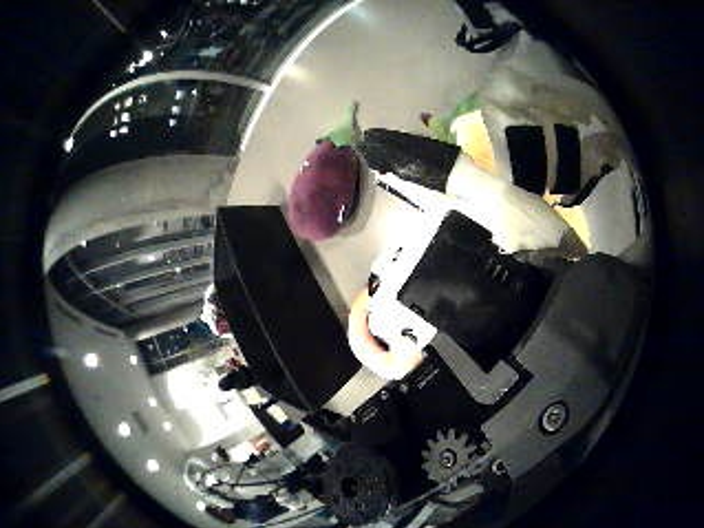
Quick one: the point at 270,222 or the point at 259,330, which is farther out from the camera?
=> It would be the point at 259,330.
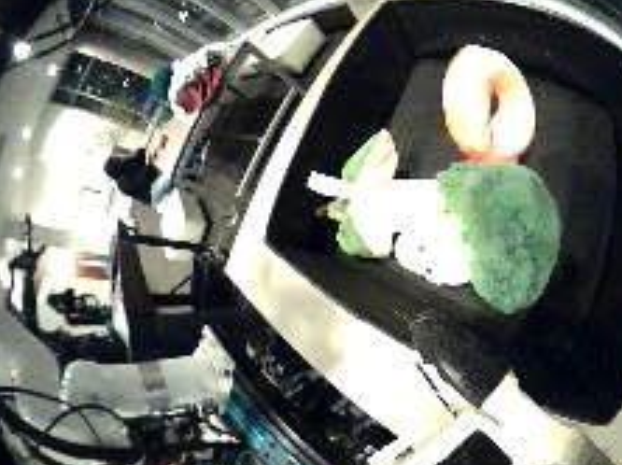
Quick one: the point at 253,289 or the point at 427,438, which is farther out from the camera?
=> It would be the point at 253,289.
